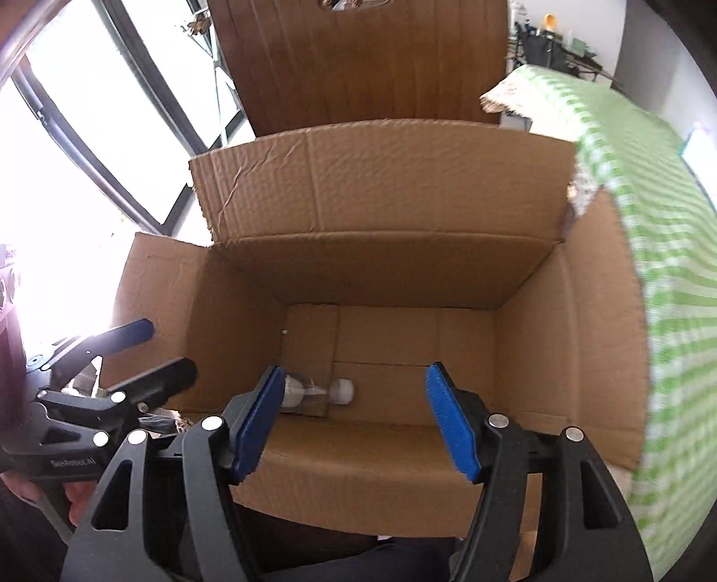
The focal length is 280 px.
Could you estimate how far the surface at 451,497 is from the camera?
13.3 centimetres
Tell me: the surface at 222,99 or the surface at 365,525, which is nearer the camera?
the surface at 365,525
Which one is farther, camera-wise: the surface at 395,374 or the surface at 400,201?
the surface at 395,374
